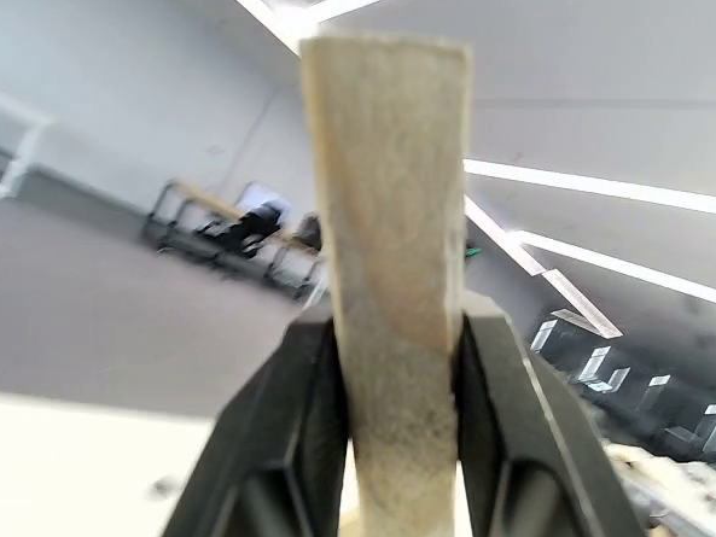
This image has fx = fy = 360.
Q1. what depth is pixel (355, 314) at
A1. 66 mm, roughly.

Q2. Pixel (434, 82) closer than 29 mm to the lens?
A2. no

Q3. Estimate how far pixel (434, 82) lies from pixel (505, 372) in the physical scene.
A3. They're about 48 mm apart.

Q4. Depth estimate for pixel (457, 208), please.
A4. About 63 mm.

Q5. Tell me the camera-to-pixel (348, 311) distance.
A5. 66 mm, roughly.

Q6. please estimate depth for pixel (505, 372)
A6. Approximately 59 mm.

